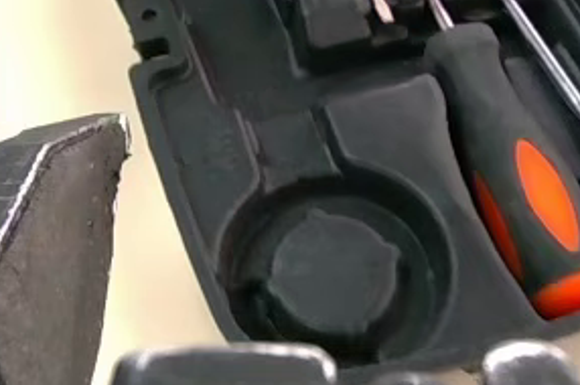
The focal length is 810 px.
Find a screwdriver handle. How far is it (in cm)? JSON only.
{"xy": [530, 201], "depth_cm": 20.7}
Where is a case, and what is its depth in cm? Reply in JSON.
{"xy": [293, 110], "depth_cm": 24.4}
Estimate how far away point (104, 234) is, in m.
0.095
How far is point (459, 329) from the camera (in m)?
0.189
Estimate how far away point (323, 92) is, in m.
0.248
